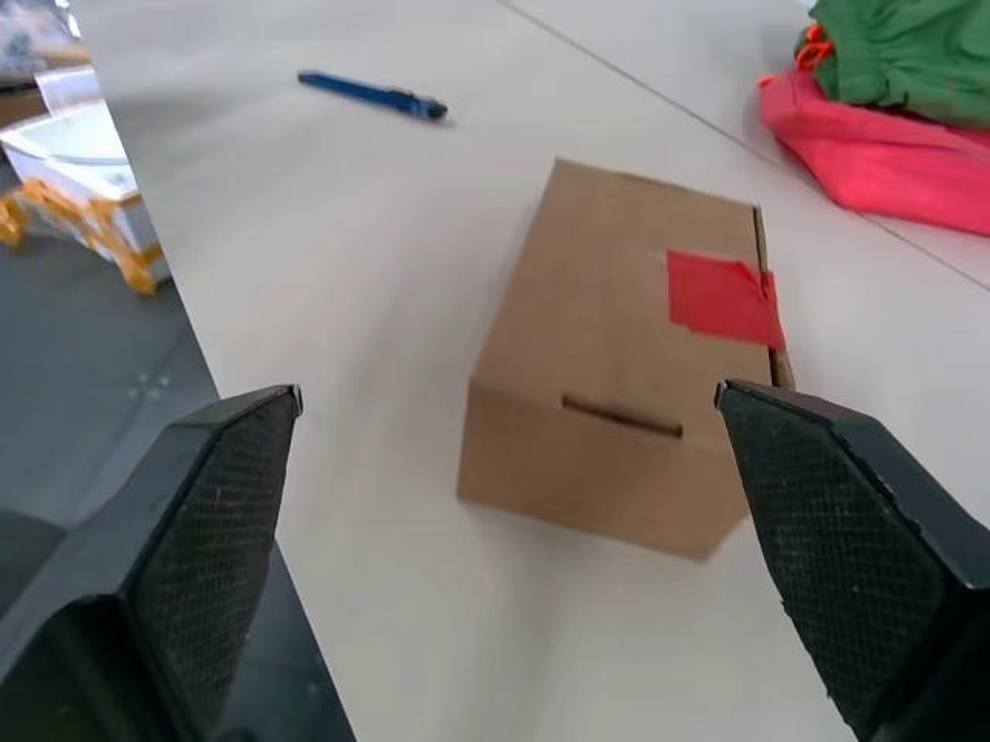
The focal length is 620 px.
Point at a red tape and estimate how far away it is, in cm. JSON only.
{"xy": [720, 297], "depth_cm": 21.6}
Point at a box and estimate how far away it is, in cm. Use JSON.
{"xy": [596, 432], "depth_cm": 17.2}
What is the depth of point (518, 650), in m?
0.181
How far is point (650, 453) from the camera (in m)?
0.171
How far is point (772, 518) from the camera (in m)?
0.086
